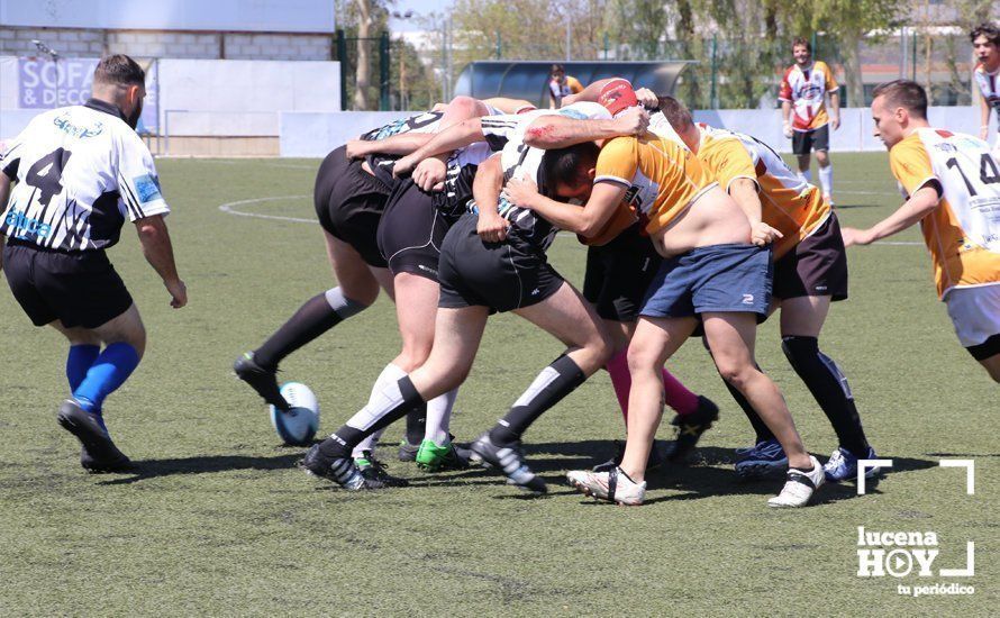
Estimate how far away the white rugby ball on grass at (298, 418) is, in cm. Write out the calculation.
Edges: (295, 381), (295, 446)
Actual span ≈ 30.3 cm
Span in the image = 446 - 381 = 65 px
Focal length ≈ 2760 px
Depth = focal length · actual span / span in the image = 2760 · 30.3 / 65 = 1286.6 cm
